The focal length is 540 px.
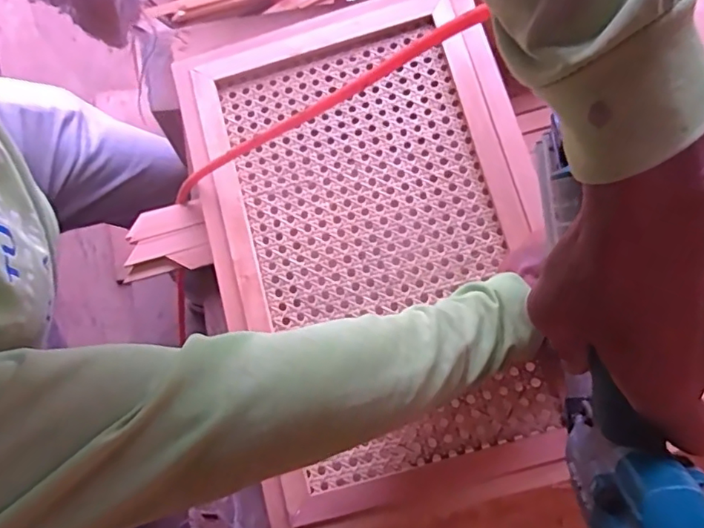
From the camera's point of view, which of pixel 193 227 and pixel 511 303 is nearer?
pixel 511 303

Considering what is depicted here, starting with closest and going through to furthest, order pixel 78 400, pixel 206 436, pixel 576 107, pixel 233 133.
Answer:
1. pixel 576 107
2. pixel 78 400
3. pixel 206 436
4. pixel 233 133

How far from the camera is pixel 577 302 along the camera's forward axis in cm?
22.8

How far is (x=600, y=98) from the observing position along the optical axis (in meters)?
0.185

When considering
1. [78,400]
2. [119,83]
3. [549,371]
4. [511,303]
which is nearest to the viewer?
[78,400]

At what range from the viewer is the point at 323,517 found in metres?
0.446

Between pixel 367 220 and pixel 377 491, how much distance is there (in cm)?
23.8

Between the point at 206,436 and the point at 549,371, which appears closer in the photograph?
the point at 206,436

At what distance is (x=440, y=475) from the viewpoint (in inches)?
17.55

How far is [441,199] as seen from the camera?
1.651 ft

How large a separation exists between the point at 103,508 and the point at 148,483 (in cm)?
1.8

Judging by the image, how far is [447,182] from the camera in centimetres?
50.7

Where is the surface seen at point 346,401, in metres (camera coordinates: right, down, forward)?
(-0.003, 0.073, 0.287)

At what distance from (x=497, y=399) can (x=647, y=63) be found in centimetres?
33.3

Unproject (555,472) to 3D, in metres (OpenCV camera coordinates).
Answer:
(0.162, 0.166, 0.431)

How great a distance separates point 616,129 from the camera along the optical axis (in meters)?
0.186

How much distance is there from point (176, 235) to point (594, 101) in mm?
447

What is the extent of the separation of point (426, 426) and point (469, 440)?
3.7cm

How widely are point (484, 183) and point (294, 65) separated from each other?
8.86 inches

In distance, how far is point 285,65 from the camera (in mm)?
551

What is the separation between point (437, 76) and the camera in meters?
0.532

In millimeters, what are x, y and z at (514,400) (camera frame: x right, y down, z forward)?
(137, 115, 457)
